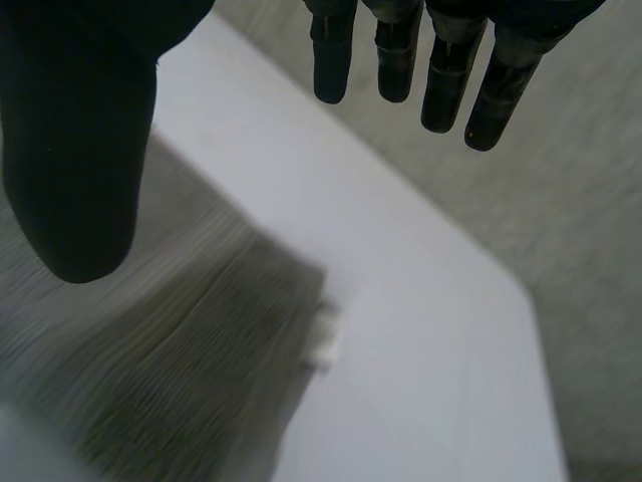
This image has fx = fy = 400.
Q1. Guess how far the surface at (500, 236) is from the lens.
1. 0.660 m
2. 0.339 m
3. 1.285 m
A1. 1. 0.660 m

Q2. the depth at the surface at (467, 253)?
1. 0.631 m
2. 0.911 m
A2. 1. 0.631 m

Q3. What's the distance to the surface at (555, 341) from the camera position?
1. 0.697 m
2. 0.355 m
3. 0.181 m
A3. 1. 0.697 m

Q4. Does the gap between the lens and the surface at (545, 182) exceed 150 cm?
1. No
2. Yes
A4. 1. No

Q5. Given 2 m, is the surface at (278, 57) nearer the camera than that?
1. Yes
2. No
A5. 1. Yes

